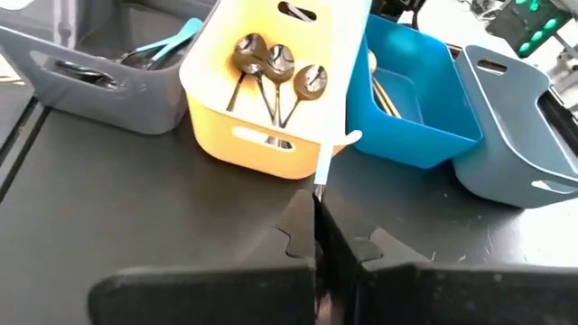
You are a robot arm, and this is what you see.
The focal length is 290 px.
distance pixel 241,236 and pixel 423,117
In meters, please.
~0.295 meters
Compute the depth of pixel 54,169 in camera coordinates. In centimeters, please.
~22.6 centimeters
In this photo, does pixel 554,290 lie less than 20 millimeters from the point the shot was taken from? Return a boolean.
false
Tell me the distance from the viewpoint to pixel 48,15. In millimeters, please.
~257 millimeters
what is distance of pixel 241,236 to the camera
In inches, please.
~9.4 inches
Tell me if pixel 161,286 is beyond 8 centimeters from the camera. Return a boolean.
false
